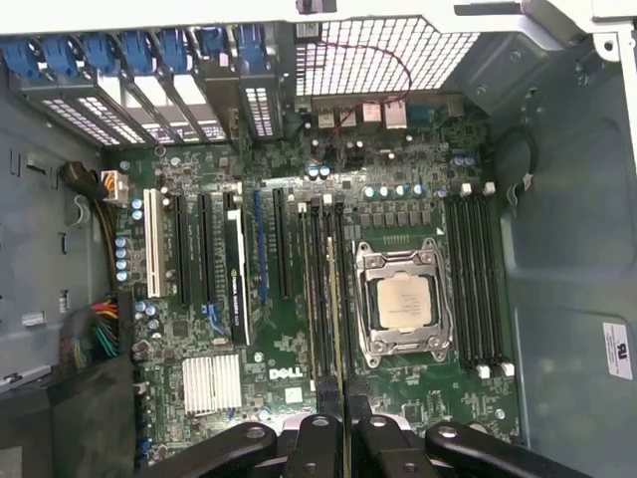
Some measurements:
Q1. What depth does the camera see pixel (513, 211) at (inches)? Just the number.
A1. 12.8

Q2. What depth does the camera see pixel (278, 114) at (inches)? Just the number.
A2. 11.2

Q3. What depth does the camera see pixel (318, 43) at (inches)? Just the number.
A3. 8.8

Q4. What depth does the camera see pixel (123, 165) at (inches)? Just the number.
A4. 12.9

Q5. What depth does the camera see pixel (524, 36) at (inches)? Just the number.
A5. 8.3

